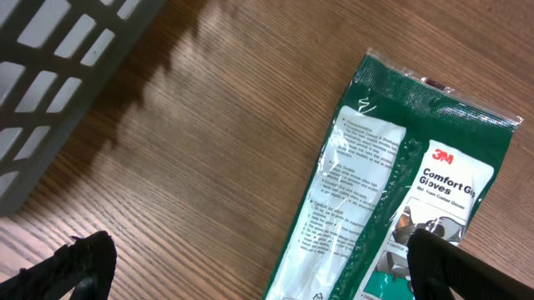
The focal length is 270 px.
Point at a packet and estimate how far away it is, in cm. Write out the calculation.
Location: (415, 142)
Opposite edges: (313, 172), (460, 239)
Span in pixels = sqrt((460 - 313)^2 + (239 - 172)^2) = 162 px
Actual span: about 12.6 cm
Distance = focal length * actual span / span in pixels = 270 * 12.6 / 162 = 21.0 cm
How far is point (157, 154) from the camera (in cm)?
22.1
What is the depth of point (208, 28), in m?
0.216
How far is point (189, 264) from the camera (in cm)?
22.5
